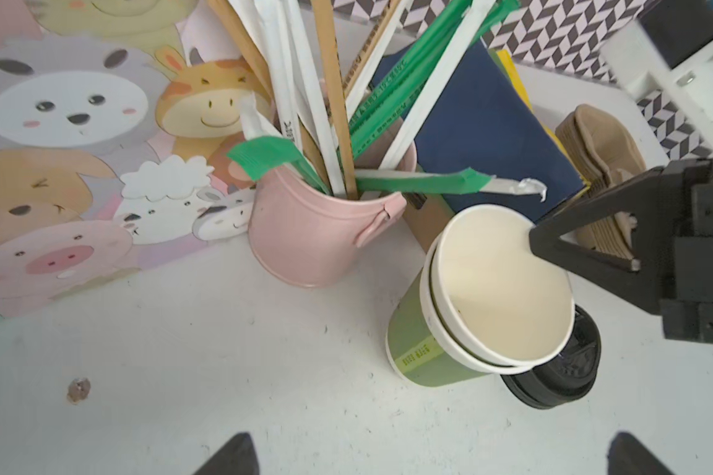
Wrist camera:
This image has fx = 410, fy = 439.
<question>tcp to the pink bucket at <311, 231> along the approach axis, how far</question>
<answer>0.17 metres.</answer>
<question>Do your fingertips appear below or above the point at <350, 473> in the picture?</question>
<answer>Above.</answer>
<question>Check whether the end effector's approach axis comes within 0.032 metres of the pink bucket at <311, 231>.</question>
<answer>no</answer>
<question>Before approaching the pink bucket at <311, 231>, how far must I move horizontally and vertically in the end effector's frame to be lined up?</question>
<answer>Left by 0.07 metres, then down by 0.04 metres.</answer>
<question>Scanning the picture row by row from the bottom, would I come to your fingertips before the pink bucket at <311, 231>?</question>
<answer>Yes.</answer>
